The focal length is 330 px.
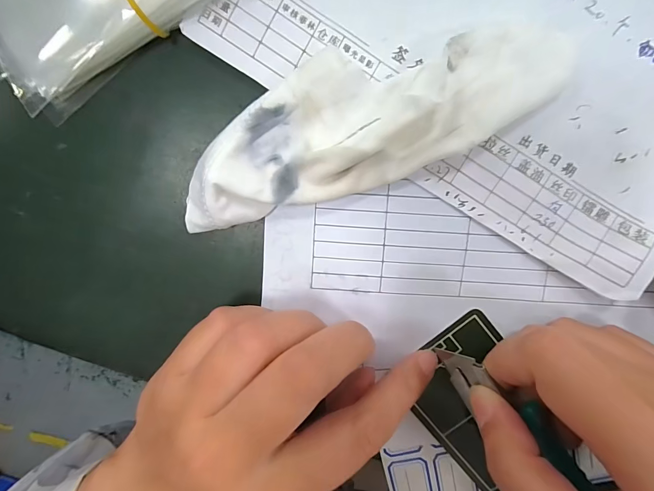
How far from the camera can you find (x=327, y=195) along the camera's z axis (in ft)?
0.437

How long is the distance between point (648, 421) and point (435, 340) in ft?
0.233

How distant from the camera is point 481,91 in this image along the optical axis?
0.126 m

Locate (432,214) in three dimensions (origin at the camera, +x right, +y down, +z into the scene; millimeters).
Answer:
(45, -13, 141)

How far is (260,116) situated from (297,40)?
0.035m

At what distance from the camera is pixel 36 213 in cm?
14.3

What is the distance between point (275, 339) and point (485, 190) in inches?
4.05

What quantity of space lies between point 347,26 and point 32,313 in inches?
7.12

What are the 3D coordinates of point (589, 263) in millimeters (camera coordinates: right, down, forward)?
(109, 8, 138)

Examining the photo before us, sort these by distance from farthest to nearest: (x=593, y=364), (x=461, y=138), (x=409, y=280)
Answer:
(x=409, y=280) > (x=461, y=138) > (x=593, y=364)

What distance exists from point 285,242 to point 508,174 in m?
0.097

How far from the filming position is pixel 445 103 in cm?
13.0

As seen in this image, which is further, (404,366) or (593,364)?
(404,366)

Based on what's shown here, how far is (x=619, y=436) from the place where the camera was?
9.5 cm

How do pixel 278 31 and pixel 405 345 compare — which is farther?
pixel 405 345

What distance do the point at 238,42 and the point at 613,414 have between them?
175 mm

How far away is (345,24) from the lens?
129 mm

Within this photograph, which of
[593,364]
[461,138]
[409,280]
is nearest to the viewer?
[593,364]

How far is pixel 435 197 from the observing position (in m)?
0.139

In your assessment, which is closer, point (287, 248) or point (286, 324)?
point (286, 324)

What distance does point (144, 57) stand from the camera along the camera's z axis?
0.428ft

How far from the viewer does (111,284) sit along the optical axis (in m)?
0.148

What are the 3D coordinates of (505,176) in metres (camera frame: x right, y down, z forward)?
(0.073, -0.028, 0.137)
